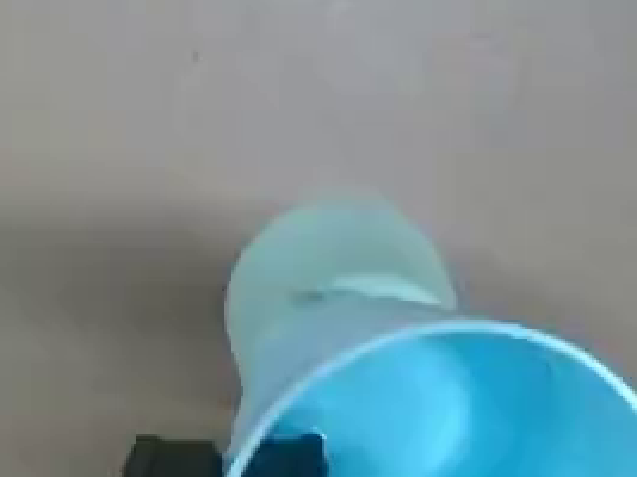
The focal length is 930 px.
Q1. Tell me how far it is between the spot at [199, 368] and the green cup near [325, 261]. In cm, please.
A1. 6.0

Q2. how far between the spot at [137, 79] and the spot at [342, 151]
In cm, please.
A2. 7.0

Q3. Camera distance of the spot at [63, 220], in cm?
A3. 30.0

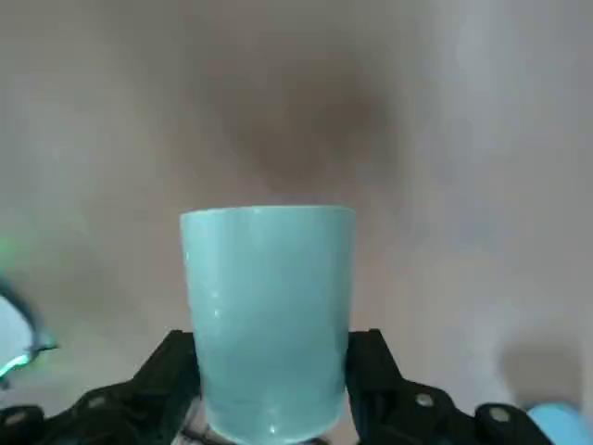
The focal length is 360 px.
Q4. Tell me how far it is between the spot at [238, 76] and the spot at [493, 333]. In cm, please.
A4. 34.2

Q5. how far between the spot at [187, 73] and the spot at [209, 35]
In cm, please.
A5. 3.8

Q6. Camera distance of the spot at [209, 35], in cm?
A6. 28.5

